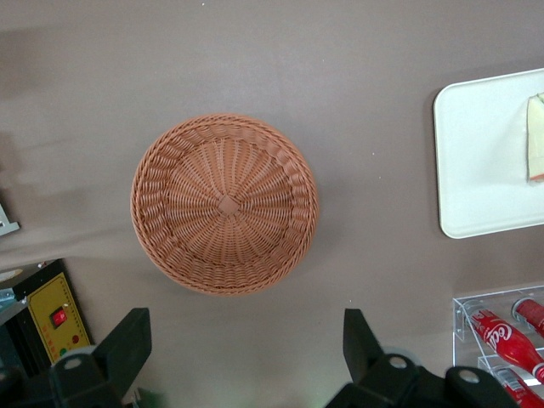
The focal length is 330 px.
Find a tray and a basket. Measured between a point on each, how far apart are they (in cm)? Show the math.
Tray: pixel (477, 152), depth ≈ 56.3 cm
Basket: pixel (223, 205), depth ≈ 56.0 cm
Difference in the image plane ≈ 44.3 cm
Depth difference = 56.3 - 56.0 = 0.3 cm
Total distance = √(difference in the image plane² + depth difference²) = √(44.3² + 0.3²) = 44.3 cm
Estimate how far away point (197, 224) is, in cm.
56.7
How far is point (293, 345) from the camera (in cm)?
63.7
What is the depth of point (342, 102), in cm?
54.1
